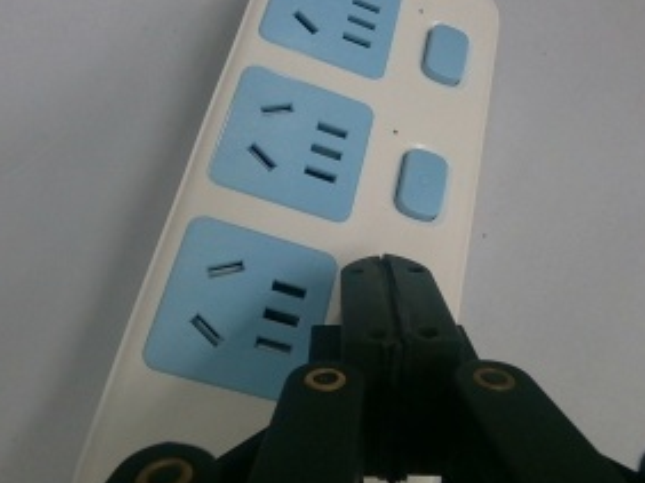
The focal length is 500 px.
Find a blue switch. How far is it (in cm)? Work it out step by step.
Position in the image: (421, 184)
Endpoints: (398, 179), (444, 191)
Apparent span = √((444 − 398)² + (191 − 179)²) = 48 px
Real span ≈ 1.2 cm
Depth = focal length × real span ÷ apparent span = 500 × 1.2 ÷ 48 = 12.5 cm
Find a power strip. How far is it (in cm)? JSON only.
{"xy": [330, 179], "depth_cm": 11.9}
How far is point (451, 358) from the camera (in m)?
0.076
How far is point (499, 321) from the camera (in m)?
0.152
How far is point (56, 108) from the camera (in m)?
0.137
